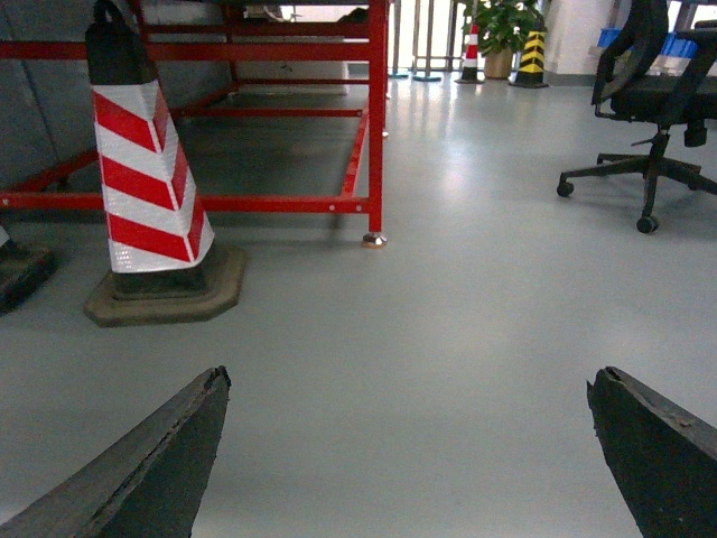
Prompt: What's the depth of the spot at pixel 627,451 in this frame in millimeters?
Response: The camera sees the spot at pixel 627,451 at a depth of 86mm.

Prompt: Guess how far the spot at pixel 166,490 is from the lens. Answer in millimeters.
Response: From the lens, the spot at pixel 166,490 is about 78mm away.

Prompt: The spot at pixel 213,336 further away than the spot at pixel 698,471?
Response: yep

Prompt: Say the depth of the spot at pixel 173,173. Answer in millimeters.
Response: The spot at pixel 173,173 lies at roughly 1032mm from the camera.

Prompt: Looking at this photo, what's the depth of the spot at pixel 104,336 in millimeters?
Response: The depth of the spot at pixel 104,336 is 1026mm.

Prompt: Compute the depth of the spot at pixel 96,72 in camera coordinates. Answer in millimeters.
Response: Looking through the camera, the spot at pixel 96,72 is about 905mm away.

Prompt: How far apart are the spot at pixel 104,336 and the spot at pixel 173,173 in real space, point to point in millimeters?
Response: From the spot at pixel 104,336 to the spot at pixel 173,173 it is 410mm.

